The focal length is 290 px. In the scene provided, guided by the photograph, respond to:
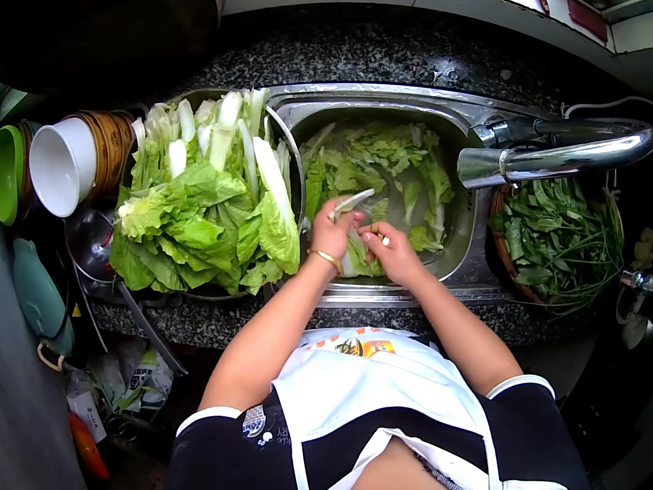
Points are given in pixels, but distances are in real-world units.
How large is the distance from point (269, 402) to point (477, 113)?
19.04 inches

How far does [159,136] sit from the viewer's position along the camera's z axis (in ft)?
1.085

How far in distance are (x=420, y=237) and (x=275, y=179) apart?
1.118 ft

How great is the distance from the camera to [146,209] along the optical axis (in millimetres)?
299

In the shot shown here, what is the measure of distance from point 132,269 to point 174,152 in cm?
18.9

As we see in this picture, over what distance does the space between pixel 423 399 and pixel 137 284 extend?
42.4 cm

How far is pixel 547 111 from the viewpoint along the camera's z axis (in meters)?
0.365

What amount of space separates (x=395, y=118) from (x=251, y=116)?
0.940 feet

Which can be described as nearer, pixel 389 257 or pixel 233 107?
pixel 233 107

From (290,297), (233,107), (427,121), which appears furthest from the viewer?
(427,121)

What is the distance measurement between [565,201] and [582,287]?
17.3cm

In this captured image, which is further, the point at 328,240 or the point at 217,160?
the point at 328,240

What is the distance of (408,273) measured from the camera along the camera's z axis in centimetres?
41.8

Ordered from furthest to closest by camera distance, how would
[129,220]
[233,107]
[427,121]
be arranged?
[427,121] > [233,107] > [129,220]

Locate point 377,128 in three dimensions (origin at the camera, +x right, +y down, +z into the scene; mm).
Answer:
(90, -217, 503)

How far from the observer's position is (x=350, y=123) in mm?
505

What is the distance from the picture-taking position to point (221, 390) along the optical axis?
298 mm

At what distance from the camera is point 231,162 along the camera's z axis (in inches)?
13.30

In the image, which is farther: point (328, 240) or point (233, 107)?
point (328, 240)

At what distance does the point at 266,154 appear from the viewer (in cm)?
34.9

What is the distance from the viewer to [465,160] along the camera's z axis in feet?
0.567

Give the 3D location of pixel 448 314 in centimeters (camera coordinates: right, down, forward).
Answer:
(17.4, 9.9, 37.9)

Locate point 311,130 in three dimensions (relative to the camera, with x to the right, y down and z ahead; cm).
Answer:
(-3.1, -21.5, 51.7)
